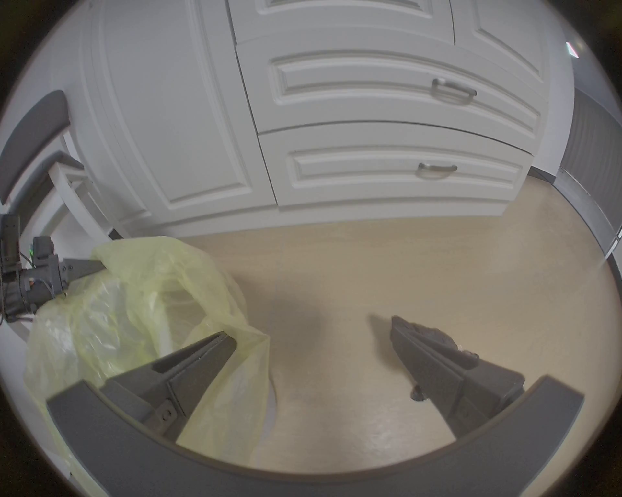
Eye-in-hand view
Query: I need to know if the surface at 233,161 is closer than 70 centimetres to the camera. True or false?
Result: true
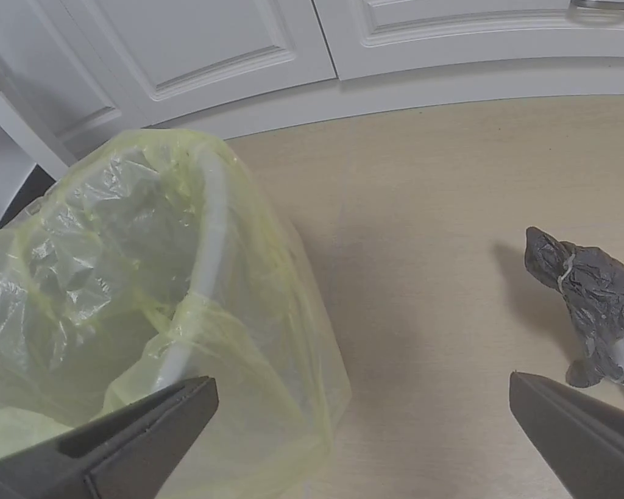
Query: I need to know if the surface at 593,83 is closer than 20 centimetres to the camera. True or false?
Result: false
